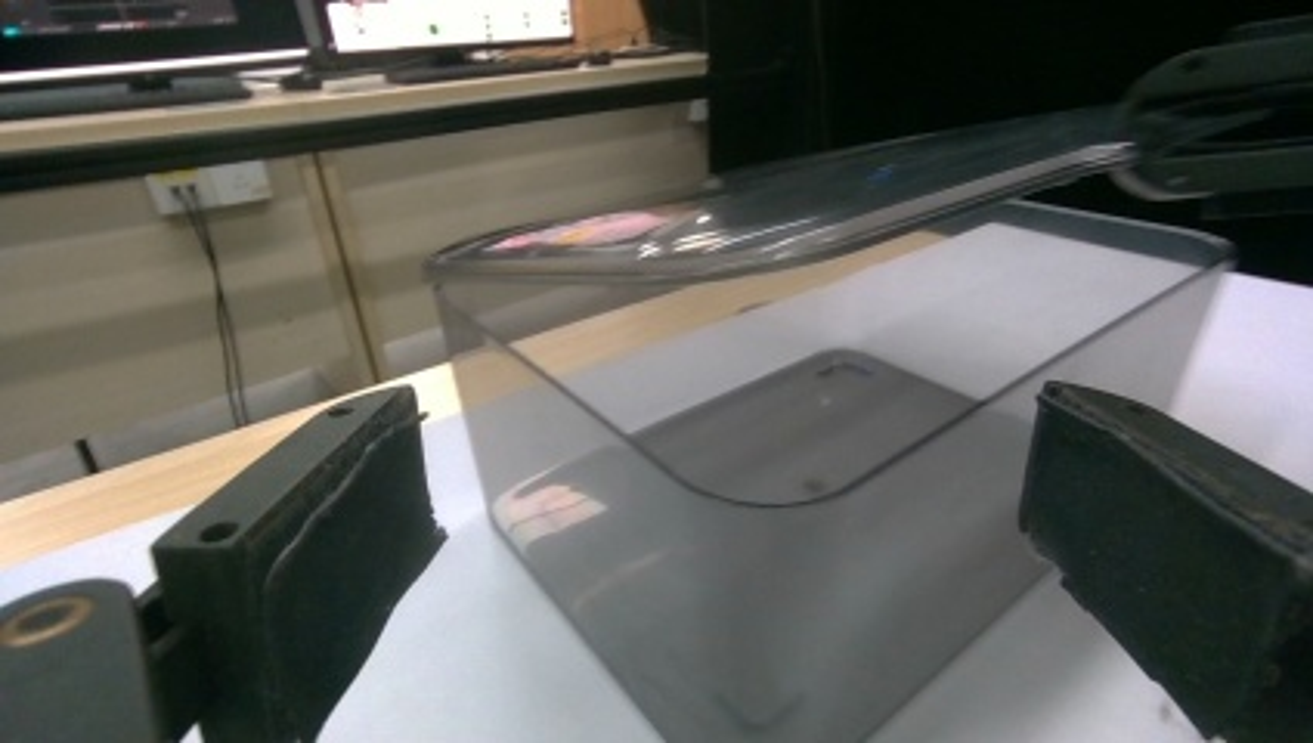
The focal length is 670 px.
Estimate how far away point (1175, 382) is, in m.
0.232
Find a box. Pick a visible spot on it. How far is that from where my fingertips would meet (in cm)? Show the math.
Where the fingertips would meet: at (719, 410), depth ≈ 11.2 cm
Box: at (754, 369), depth ≈ 35.1 cm
Ahead = object depth − fingertip depth = 35.1 − 11.2 = 23.9 cm
Right of the fingertips ≈ 4.1 cm
Down from the fingertips ≈ -0.7 cm
Distance = √(ahead² + right² + down²) = √(23.9² + 4.1² + (-0.7)²) = 24.3 cm
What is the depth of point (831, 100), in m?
1.363
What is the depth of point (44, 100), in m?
1.191
